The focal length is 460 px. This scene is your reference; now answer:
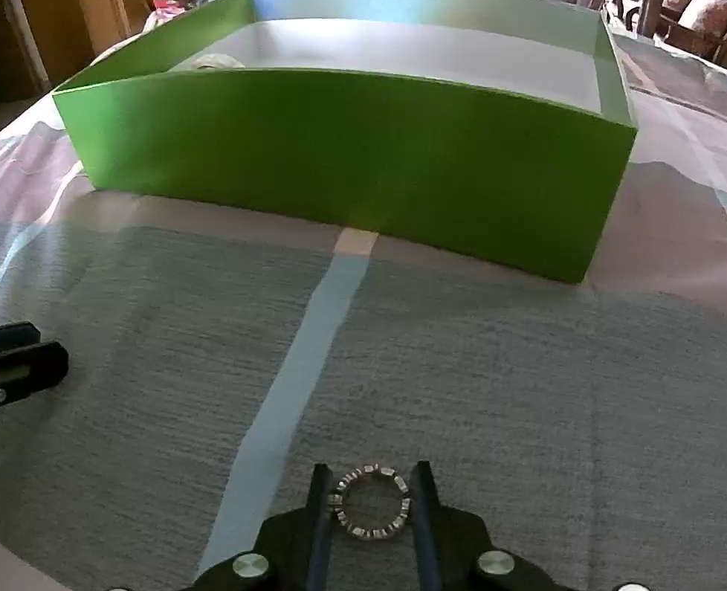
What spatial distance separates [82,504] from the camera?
121mm

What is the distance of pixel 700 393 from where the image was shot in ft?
0.44

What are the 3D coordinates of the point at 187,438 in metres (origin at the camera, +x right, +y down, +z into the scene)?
(-0.058, 0.045, 0.137)

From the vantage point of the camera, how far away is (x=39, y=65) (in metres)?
2.93

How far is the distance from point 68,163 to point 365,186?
25.1 centimetres

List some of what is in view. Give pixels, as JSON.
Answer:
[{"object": "silver segmented bracelet", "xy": [371, 502]}]

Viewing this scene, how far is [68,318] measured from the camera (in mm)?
177

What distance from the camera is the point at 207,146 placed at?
0.19 meters

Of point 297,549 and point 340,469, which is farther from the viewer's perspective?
point 340,469

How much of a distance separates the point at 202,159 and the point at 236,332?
87 mm

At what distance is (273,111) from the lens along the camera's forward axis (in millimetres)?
164

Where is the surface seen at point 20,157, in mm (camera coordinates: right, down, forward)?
(-290, -131, 298)

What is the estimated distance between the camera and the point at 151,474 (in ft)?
0.42

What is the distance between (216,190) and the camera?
0.685 ft

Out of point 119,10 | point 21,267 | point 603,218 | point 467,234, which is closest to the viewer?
point 603,218

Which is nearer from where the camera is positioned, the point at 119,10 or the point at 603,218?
the point at 603,218

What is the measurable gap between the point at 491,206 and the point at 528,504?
0.10 metres

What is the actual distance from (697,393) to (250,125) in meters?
0.20
